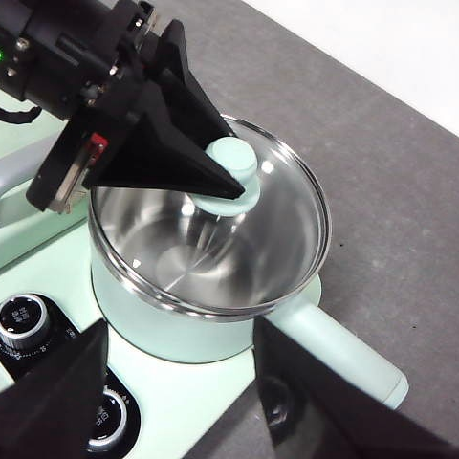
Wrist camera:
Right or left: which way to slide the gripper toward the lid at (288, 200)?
Right, no doubt.
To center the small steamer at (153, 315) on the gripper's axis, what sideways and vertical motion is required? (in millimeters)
You'd move 16 millimeters to the left and 68 millimeters down.
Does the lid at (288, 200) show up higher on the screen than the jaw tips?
Yes.
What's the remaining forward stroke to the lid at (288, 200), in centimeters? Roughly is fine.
19 centimeters or so.
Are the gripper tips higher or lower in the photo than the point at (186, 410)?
The gripper tips are higher in the photo.
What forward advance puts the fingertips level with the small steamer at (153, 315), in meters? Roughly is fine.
It's 0.11 meters.
